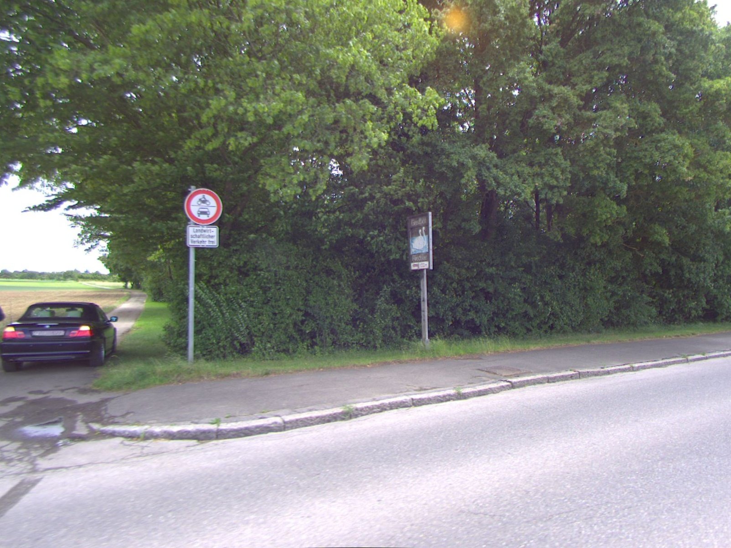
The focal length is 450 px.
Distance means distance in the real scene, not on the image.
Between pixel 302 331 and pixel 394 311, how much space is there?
2.54 meters

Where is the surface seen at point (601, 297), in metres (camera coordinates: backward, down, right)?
(-15.42, 0.77, 8.04)

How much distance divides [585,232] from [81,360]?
1482 cm

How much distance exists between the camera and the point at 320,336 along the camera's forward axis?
11320 millimetres

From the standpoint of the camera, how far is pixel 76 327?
347 inches

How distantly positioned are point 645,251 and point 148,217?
1521 cm

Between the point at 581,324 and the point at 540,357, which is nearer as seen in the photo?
the point at 540,357

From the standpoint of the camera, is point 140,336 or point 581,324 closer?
point 581,324

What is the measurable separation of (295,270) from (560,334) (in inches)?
318

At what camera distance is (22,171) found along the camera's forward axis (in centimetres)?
1366

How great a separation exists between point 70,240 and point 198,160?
3080cm

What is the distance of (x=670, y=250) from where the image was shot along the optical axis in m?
16.9

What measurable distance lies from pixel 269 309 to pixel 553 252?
904 cm

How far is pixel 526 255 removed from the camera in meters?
13.8

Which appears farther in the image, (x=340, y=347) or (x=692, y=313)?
(x=692, y=313)

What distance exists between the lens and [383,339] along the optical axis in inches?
498

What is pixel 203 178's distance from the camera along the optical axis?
957cm

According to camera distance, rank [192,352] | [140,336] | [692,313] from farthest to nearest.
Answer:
[692,313] → [140,336] → [192,352]

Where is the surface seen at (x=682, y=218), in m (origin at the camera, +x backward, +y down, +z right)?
(-16.07, -1.91, 11.23)

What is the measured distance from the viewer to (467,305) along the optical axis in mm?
13826

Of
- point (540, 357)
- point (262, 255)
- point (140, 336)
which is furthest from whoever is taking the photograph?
point (140, 336)

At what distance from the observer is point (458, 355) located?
913cm

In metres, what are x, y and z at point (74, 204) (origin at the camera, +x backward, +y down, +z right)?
(-9.21, -1.38, -6.00)
